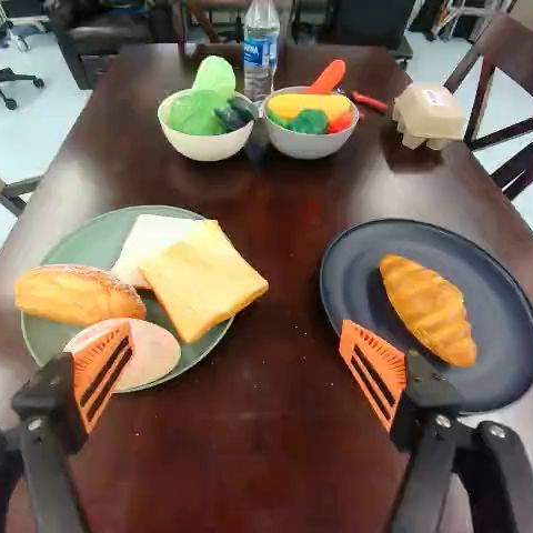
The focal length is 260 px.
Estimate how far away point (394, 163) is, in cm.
48.6
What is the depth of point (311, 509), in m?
0.22
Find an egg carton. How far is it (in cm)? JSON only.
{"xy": [428, 114], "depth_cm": 45.9}
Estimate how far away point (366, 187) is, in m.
0.45
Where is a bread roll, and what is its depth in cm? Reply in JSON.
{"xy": [79, 294], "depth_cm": 26.8}
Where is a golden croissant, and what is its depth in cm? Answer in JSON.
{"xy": [428, 308], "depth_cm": 28.6}
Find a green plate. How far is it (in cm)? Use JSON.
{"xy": [66, 247], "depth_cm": 35.2}
